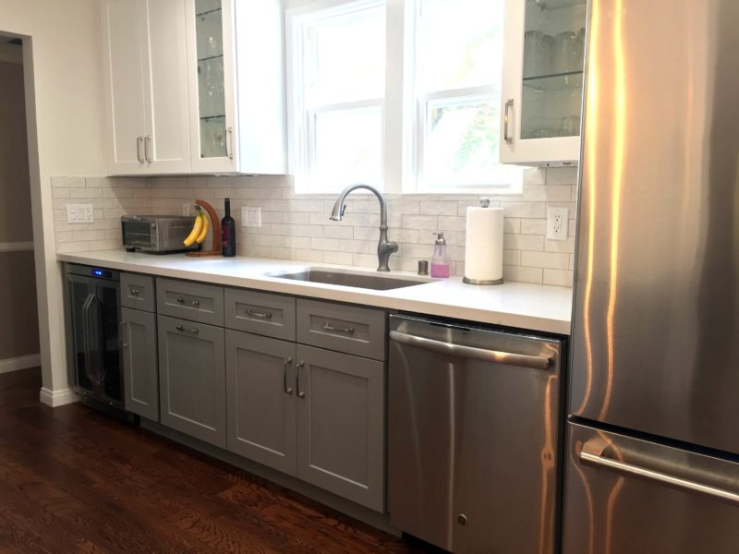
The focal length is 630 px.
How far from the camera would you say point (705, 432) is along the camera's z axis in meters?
1.46

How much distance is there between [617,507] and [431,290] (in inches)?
36.8

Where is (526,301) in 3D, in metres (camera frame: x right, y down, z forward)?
(0.51, 0.08, 2.04)

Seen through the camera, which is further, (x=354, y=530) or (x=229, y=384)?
(x=229, y=384)

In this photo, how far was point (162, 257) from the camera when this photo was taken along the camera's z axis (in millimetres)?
3570

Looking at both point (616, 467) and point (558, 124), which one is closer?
point (616, 467)

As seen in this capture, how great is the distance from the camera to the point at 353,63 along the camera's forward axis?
314cm

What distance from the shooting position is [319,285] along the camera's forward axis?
2381mm

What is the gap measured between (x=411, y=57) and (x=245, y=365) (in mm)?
1552

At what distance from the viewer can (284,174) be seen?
131 inches

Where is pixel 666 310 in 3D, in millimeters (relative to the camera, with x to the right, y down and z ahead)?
(695, 79, 1466)

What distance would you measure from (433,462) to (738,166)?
1.25 m

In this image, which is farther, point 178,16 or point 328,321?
point 178,16

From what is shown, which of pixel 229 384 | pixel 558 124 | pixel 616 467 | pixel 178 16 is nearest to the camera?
pixel 616 467

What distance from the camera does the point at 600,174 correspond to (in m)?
1.54

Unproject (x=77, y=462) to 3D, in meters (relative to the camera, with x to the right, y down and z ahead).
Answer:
(-1.38, 0.87, 2.96)

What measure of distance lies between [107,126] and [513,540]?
10.8 ft

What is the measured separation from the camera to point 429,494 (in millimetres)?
2092

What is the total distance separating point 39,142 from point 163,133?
727 mm

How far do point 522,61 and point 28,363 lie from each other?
4132 millimetres

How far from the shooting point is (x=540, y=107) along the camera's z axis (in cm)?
210

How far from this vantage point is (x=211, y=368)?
9.37 feet

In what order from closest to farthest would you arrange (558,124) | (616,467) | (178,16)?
(616,467) < (558,124) < (178,16)
